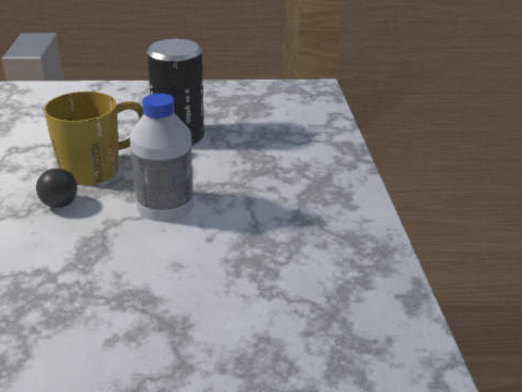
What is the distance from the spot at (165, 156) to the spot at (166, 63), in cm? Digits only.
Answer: 15.8
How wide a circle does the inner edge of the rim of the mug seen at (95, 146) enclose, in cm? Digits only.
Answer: 7.5
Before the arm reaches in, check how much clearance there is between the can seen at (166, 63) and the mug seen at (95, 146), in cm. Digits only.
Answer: 1.8
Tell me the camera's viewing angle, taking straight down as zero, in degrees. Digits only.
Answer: 57
